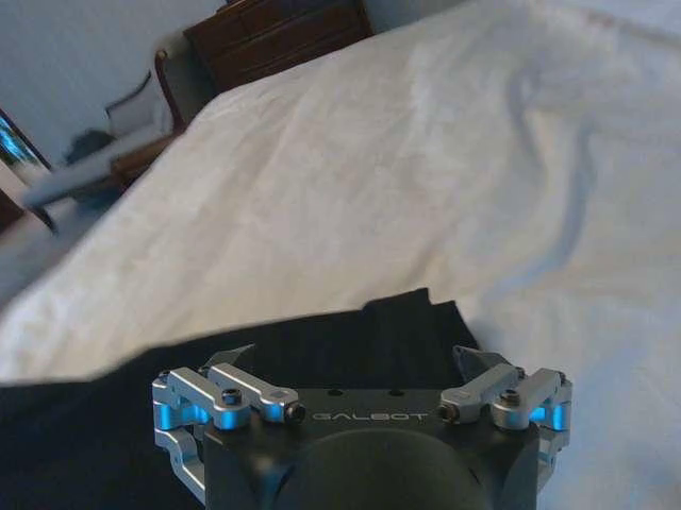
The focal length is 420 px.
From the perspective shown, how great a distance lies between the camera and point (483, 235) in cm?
39.7

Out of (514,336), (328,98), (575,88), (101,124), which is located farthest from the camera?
(101,124)

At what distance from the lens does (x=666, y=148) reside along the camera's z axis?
394mm

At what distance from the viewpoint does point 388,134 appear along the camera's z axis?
64.0 centimetres

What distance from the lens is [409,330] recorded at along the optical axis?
0.30 m

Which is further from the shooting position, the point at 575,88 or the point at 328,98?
the point at 328,98

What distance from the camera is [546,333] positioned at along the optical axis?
0.29 metres

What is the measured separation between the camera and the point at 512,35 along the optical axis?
2.550 ft

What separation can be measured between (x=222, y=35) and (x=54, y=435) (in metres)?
2.91

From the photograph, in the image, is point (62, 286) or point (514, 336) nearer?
point (514, 336)

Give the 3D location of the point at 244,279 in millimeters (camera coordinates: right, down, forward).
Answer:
(-109, 26, 500)

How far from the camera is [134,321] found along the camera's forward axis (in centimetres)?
51.5

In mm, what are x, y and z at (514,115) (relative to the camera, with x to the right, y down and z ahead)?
(224, -179, 517)

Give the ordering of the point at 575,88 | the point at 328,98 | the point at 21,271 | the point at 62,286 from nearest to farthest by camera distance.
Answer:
the point at 575,88 < the point at 62,286 < the point at 328,98 < the point at 21,271

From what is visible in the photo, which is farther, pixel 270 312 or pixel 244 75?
pixel 244 75

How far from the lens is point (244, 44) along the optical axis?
9.025 ft

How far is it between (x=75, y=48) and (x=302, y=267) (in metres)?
3.87

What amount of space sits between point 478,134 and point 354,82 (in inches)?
20.29

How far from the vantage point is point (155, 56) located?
8.508 feet

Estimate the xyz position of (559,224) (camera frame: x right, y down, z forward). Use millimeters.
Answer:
(199, -30, 369)

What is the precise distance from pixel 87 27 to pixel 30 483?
3846 mm

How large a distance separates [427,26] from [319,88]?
1.500ft

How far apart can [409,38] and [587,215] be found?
37.92 inches
